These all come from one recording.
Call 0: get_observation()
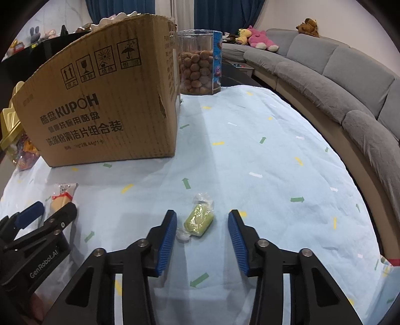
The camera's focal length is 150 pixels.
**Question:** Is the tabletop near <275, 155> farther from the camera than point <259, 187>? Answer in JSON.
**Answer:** {"answer": true}

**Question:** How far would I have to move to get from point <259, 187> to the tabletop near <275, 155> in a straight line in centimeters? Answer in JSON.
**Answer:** {"answer_cm": 5.7}

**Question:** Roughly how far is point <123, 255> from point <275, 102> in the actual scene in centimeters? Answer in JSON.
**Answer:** {"answer_cm": 33.9}

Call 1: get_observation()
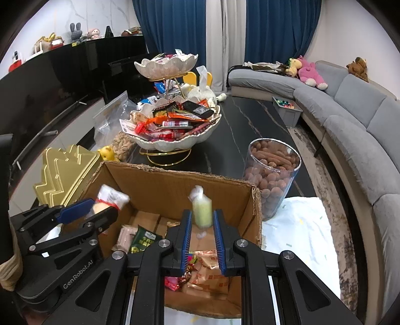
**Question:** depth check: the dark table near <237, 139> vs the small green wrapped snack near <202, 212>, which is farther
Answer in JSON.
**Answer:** {"answer": "dark table"}

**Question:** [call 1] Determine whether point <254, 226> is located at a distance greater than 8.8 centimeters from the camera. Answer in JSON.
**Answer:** {"answer": true}

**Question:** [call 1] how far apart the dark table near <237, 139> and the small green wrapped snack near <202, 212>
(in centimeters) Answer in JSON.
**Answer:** {"answer_cm": 43.4}

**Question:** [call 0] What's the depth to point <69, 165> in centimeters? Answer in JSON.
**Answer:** {"answer_cm": 17.3}

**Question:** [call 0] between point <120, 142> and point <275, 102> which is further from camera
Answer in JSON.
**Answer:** {"answer": "point <275, 102>"}

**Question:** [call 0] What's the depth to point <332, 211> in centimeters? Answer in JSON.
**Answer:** {"answer_cm": 12.3}

